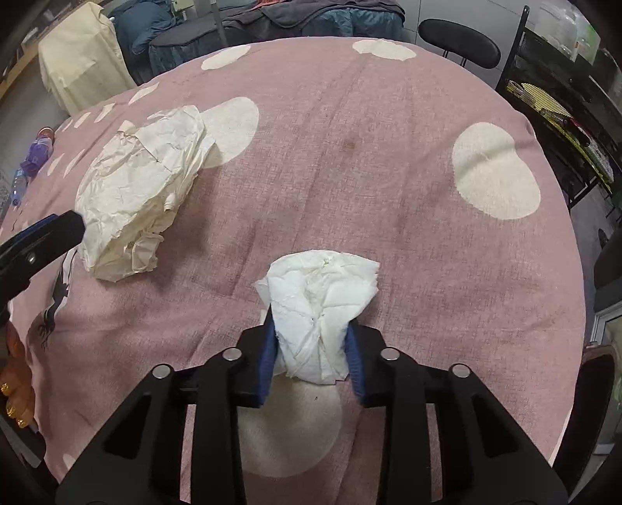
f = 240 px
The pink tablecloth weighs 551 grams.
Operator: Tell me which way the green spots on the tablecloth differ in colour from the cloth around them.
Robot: The spots are not green; they are cream-white on a pink cloth.
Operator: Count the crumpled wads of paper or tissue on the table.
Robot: Two
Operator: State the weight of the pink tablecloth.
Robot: 551 grams
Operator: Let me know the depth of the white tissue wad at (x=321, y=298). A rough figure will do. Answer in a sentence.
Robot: In camera coordinates, the white tissue wad at (x=321, y=298) has a depth of 11 cm.
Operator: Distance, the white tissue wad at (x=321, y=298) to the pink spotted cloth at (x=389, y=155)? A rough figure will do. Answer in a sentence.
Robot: Between the white tissue wad at (x=321, y=298) and the pink spotted cloth at (x=389, y=155), the distance is 9 cm.
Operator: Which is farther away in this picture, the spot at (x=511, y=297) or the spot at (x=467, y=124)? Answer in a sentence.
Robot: Comparing how far the spot at (x=511, y=297) and the spot at (x=467, y=124) are from the camera, the farther is the spot at (x=467, y=124).
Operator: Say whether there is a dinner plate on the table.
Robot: No, there is no dinner plate on the table.
